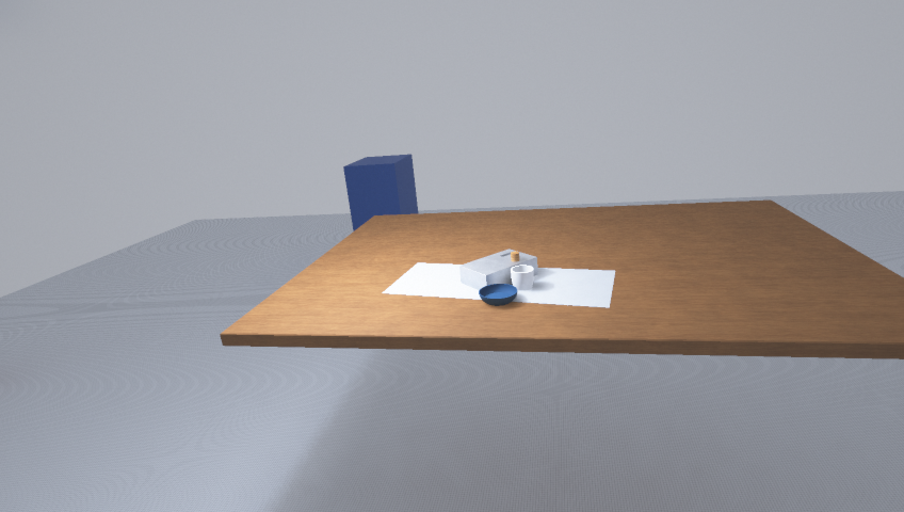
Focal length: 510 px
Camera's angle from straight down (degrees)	71
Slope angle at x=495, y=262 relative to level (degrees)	0
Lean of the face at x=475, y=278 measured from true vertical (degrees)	1
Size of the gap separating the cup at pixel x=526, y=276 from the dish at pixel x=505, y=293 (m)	0.02
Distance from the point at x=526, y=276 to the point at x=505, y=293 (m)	0.06
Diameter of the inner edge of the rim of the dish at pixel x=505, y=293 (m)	0.08
